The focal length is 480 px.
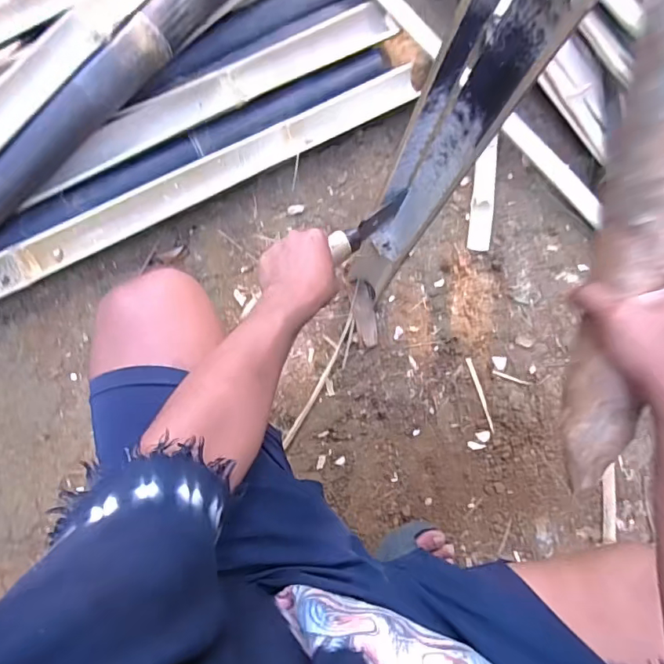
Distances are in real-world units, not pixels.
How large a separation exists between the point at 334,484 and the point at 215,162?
572 millimetres

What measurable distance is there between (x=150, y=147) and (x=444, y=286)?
1.772 feet

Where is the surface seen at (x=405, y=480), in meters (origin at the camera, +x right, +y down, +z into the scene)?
(0.122, 0.248, 0.795)

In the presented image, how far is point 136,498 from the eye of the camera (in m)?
0.265

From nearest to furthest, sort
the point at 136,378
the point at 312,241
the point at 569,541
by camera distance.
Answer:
1. the point at 136,378
2. the point at 312,241
3. the point at 569,541

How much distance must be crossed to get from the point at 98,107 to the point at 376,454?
696 mm

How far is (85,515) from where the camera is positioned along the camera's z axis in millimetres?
264

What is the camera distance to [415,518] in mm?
781

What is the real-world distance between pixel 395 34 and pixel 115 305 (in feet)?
2.350

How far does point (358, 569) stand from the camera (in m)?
0.477

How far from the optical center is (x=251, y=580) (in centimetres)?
41.7

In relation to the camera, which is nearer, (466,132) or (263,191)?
(466,132)

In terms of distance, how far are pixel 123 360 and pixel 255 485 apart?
171mm

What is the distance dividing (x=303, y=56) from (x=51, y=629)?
870 mm

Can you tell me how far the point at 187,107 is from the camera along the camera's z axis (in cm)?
81.0

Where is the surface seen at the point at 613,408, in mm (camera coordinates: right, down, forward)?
(235, 64, 412)

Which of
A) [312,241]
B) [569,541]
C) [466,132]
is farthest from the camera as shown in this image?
[569,541]

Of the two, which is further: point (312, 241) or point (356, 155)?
point (356, 155)

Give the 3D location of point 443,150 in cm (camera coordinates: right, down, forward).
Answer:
(11.3, -18.4, 50.5)

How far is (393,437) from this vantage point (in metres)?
0.802

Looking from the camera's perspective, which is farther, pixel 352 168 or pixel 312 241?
pixel 352 168

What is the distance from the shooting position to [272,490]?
470 millimetres

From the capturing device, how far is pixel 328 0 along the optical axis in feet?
2.835
